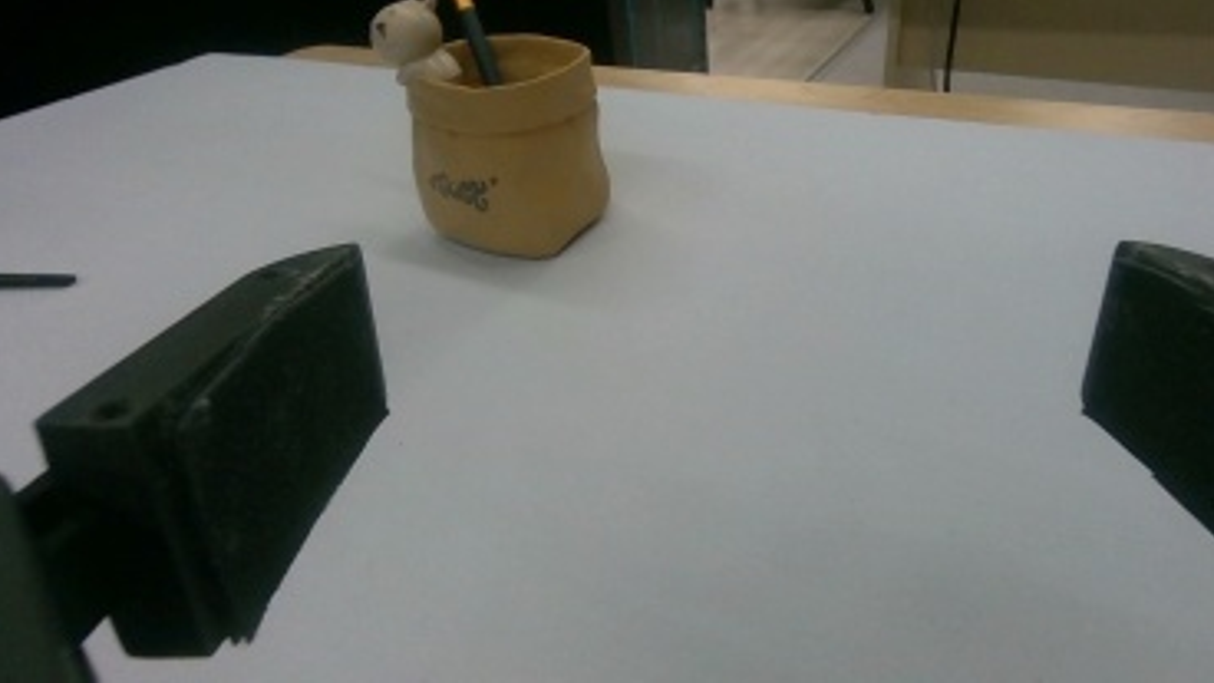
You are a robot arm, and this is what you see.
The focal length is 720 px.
### How wide does the hand have to open to take the tan pouch-shaped holder?
Options: 8 centimeters | 4 centimeters
8 centimeters

### Work out how far the tan pouch-shaped holder is from the camera's viewpoint.
Options: 18 centimeters | 28 centimeters | 42 centimeters
28 centimeters

